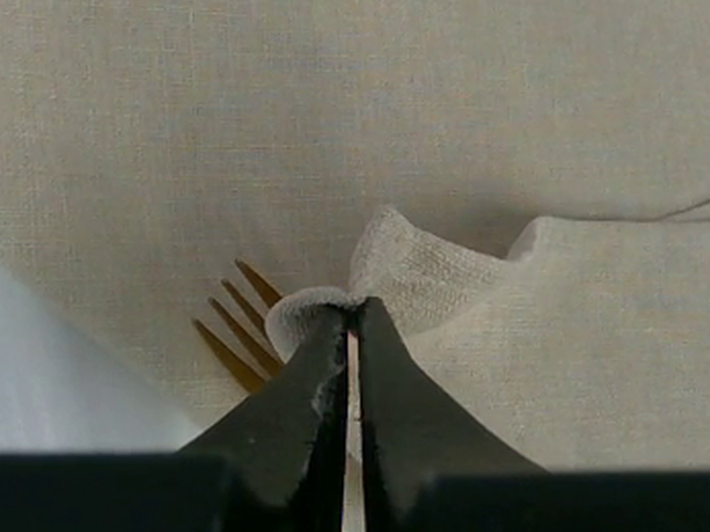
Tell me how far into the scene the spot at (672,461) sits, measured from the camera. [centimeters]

25.0 centimeters

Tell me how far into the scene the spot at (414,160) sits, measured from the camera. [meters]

0.227 meters

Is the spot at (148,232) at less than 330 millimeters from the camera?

yes

